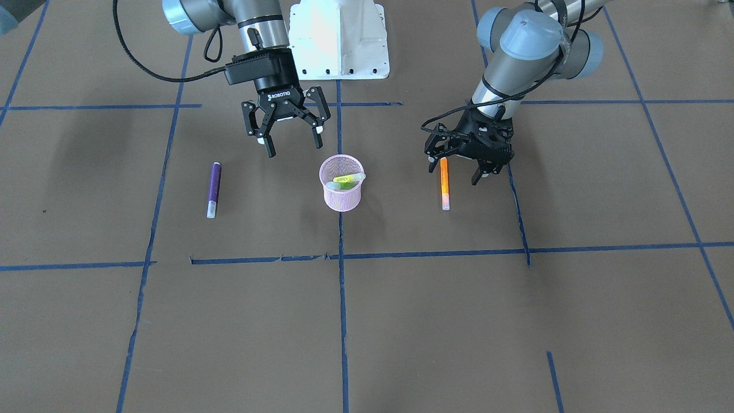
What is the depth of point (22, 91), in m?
0.966
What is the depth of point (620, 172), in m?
0.954
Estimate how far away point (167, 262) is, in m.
0.814
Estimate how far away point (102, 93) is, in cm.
97.4
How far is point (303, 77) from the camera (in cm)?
101.7
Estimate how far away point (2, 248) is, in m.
0.810
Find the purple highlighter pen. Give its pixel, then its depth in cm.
(215, 182), 88.1 cm
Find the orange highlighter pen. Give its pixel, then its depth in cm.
(444, 162), 93.0 cm
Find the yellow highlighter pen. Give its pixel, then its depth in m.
(346, 178), 0.836 m
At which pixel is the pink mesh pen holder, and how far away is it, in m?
(334, 166), 0.860 m
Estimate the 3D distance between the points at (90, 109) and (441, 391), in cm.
102.2
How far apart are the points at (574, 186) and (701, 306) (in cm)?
34.5
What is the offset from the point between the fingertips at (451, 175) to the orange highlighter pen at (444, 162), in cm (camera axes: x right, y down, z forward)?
1.0, -4.4, 13.2
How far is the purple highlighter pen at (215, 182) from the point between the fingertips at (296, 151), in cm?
26.8
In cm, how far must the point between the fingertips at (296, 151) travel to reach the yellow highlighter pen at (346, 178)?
15.0
